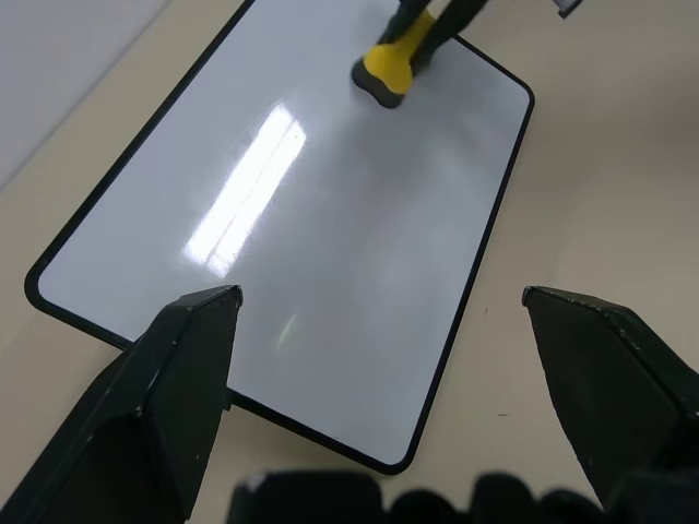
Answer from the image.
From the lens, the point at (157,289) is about 18.2 cm away.
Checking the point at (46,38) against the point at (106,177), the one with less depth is the point at (106,177).
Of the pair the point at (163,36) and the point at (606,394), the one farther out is the point at (163,36).
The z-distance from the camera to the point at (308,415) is 19.8 cm.
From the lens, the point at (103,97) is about 28.6 cm away.
